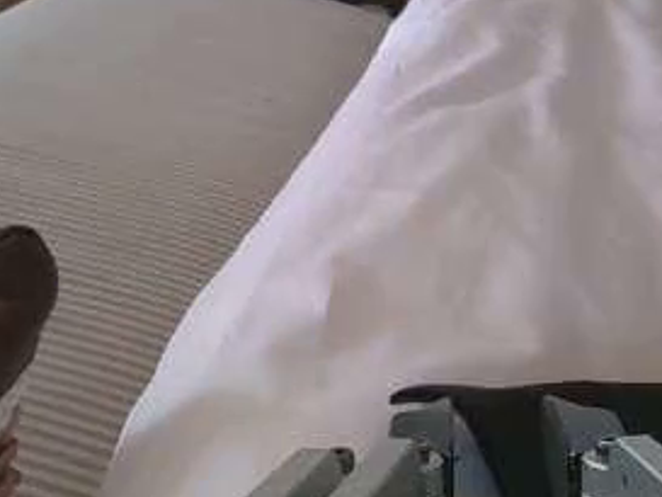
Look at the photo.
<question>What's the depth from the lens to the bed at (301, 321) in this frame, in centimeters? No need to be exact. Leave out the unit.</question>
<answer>30</answer>
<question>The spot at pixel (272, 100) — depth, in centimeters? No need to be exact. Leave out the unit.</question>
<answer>98</answer>
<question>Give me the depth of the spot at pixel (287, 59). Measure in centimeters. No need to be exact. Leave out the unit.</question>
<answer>109</answer>
